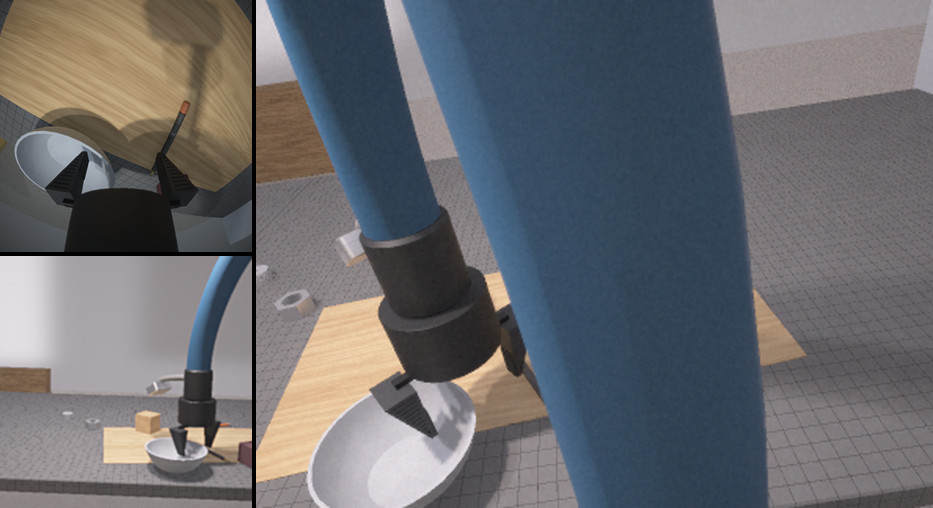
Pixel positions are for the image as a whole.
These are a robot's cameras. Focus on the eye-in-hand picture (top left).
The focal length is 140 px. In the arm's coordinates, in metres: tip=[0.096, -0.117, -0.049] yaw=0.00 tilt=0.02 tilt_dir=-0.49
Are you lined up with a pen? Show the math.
Pen: pixel (173, 131)
Going straight down, the gripper lands at: (121, 146)
Gap right in the image ≈ 0.061 m
Gap up in the image ≈ 0.031 m
Image right, in the arm's axes = (cos(yaw), sin(yaw)) = (cos(0.00), sin(0.00)) = (1.000, 0.000)
Image up, in the arm's axes = (-sin(yaw), cos(yaw)) = (0.000, 1.000)
Move = gap right · image right + gap up · image up = 0.061 · (1.000, 0.000) + 0.031 · (0.000, 1.000) = (0.061, 0.031) m
Goal = tip + move = (0.096, -0.117) + (0.061, 0.031) = (0.157, -0.086) m
Length of the move = √(0.061² + 0.031²) = 0.068 m
Lined up (within 0.02 m)? 0.068 ≥ 0.02, so no
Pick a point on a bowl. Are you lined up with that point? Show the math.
Bowl: pixel (58, 154)
Going straight down, the gripper lands at: (121, 146)
Gap right in the image ≈ -0.093 m
Gap up in the image ≈ -0.014 m
Image right, in the arm's axes = (cos(yaw), sin(yaw)) = (cos(0.00), sin(0.00)) = (1.000, 0.000)
Image up, in the arm's axes = (-sin(yaw), cos(yaw)) = (0.000, 1.000)
Move = gap right · image right + gap up · image up = -0.093 · (1.000, 0.000) + (-0.014) · (0.000, 1.000) = (-0.093, -0.014) m
Goal = tip + move = (0.096, -0.117) + (-0.093, -0.014) = (0.003, -0.131) m
Length of the move = √((-0.093)² + (-0.014)²) = 0.094 m
Lined up (within 0.02 m)? 0.094 ≥ 0.02, so no
